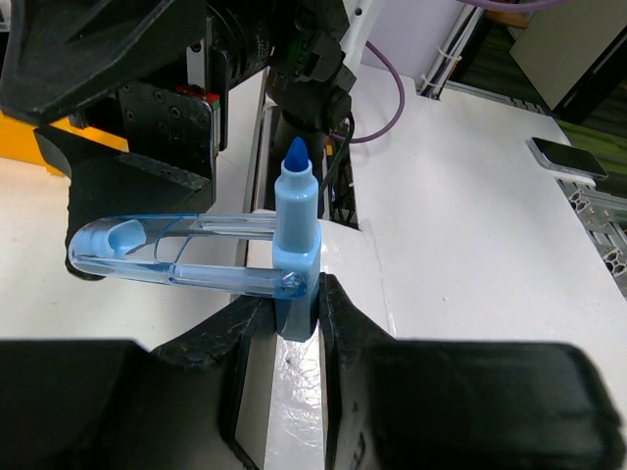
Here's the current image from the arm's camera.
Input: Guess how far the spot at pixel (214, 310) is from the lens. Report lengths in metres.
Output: 0.350 m
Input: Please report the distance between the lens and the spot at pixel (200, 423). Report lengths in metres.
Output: 0.042 m
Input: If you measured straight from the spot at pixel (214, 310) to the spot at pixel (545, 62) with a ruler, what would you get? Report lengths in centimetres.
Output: 382.8 cm
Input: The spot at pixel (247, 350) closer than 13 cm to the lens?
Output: yep
